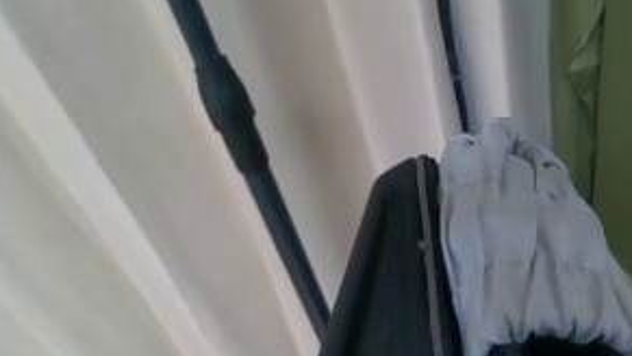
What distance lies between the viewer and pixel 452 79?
713 millimetres

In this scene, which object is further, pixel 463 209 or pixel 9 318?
pixel 9 318

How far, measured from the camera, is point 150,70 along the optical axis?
0.793 metres

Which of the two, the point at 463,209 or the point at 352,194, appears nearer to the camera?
the point at 463,209

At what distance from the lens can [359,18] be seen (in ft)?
2.368

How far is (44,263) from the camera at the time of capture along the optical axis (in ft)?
3.386

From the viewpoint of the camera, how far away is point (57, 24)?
72.3 centimetres

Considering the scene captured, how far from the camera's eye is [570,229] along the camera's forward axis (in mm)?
83

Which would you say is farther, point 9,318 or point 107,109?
point 9,318

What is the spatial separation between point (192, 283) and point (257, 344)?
0.189m

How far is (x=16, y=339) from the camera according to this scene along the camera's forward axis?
3.936ft

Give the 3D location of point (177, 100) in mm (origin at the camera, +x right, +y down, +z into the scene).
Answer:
(-156, -85, 825)

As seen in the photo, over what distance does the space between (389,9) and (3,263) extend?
2.149 feet

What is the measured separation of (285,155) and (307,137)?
3.2cm

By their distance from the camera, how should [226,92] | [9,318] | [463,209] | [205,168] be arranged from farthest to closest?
[9,318], [205,168], [226,92], [463,209]

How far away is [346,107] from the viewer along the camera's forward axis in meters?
0.830

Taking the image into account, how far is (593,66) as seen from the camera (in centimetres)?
65.9

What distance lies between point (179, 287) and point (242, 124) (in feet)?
1.545

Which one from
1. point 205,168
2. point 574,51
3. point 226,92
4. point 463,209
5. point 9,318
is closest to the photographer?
point 463,209

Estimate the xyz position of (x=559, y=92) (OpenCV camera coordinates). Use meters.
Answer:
(0.249, -0.088, 0.721)

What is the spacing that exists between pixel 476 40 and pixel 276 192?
0.802 ft

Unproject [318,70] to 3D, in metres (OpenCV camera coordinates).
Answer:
(0.001, -0.115, 0.786)

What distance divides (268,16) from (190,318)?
48.9cm
